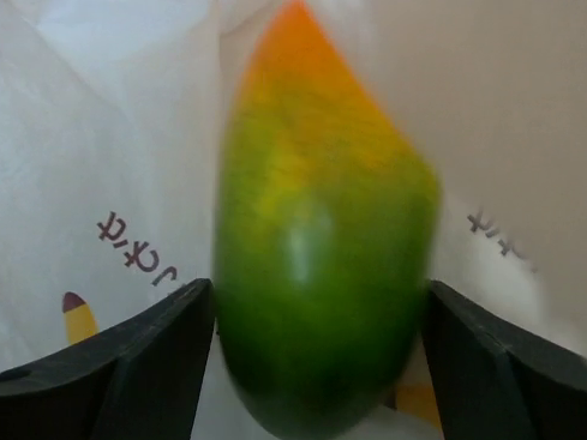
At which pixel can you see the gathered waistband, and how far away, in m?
No gathered waistband in view
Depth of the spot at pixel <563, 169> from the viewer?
0.144 meters
